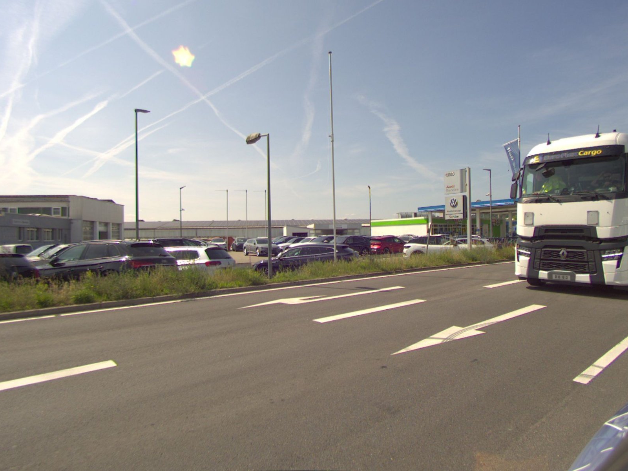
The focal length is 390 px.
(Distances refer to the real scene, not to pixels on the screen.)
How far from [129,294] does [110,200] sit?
185 ft

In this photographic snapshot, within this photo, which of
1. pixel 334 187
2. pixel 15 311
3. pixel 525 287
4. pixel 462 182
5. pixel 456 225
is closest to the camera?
pixel 15 311

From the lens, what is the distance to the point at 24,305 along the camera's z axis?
6.96 metres

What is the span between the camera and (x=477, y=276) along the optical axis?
12.6 m

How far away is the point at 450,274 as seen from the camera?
13.2 m

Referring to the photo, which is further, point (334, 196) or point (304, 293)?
point (334, 196)

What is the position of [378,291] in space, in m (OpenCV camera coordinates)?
(1.56, 1.32, 9.60)

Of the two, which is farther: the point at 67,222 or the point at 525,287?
the point at 67,222

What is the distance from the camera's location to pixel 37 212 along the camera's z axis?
1843 inches

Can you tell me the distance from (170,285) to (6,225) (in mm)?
36620

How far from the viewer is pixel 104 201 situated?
57.7 m

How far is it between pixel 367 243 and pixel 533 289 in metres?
20.1

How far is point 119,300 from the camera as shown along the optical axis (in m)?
7.74

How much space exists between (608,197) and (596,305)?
253 cm

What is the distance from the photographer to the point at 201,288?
8998mm

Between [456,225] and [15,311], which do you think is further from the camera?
[456,225]

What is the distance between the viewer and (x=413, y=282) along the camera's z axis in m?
11.3

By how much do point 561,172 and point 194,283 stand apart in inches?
397

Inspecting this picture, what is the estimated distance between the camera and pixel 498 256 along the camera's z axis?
19.1m

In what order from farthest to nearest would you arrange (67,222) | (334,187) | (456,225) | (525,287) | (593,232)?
(456,225)
(67,222)
(334,187)
(525,287)
(593,232)

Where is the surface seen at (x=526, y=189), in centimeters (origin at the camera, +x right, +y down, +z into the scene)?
(558, -116, 1040)

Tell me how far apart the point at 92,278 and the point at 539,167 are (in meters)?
10.7

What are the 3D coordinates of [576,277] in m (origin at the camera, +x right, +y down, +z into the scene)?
(6.20, 0.95, 9.38)
